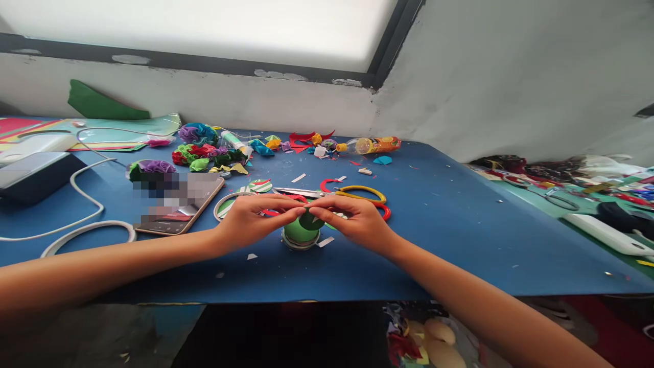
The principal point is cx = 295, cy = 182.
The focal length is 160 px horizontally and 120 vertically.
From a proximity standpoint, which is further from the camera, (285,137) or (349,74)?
(285,137)

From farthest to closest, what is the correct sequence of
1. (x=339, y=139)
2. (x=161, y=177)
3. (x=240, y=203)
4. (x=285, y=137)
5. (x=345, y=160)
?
(x=285, y=137), (x=339, y=139), (x=345, y=160), (x=161, y=177), (x=240, y=203)

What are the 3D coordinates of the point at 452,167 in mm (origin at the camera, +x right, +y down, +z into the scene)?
(478, -60, 491)

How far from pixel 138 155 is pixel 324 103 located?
0.57 m

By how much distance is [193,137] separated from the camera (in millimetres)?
386

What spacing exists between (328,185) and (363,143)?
0.22m

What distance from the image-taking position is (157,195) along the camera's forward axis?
32.7 centimetres

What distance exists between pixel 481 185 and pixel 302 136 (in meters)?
0.53

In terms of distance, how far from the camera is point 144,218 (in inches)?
9.91

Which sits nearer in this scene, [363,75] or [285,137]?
[363,75]

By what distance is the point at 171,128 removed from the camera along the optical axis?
545 millimetres

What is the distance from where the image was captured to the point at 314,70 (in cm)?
46.2

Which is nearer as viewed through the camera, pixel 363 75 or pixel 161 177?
pixel 161 177

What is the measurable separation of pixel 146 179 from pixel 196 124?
0.659ft

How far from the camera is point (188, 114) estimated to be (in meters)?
0.57

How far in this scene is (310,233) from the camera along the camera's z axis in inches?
9.08

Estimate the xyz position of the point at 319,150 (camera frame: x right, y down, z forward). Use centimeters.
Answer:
(7.0, -12.0, 46.1)

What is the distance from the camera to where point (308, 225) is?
0.716 ft

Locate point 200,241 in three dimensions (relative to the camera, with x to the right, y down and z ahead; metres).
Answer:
(-0.099, 0.082, 0.168)

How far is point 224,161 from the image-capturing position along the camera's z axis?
364mm

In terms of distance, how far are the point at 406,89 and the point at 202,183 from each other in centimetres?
68.0

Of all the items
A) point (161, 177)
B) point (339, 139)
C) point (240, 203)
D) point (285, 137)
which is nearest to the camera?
point (240, 203)

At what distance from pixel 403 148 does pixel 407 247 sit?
526 millimetres
